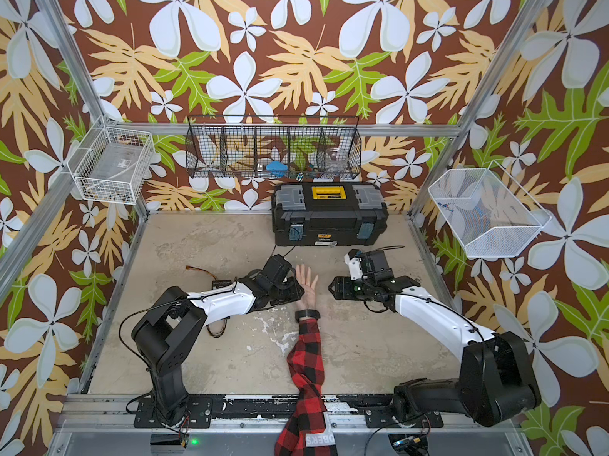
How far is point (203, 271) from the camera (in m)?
1.04
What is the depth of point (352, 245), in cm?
110.1
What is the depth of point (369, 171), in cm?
111.7
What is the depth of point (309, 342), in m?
0.82
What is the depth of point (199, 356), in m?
0.87
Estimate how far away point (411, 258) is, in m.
1.09
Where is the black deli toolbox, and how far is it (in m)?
(304, 214), 0.987 m
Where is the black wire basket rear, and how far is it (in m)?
(256, 146), 0.984 m
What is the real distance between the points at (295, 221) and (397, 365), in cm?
54.7
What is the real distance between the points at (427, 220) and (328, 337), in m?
0.69
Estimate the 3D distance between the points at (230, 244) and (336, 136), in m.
0.56
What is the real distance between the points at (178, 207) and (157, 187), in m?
0.13
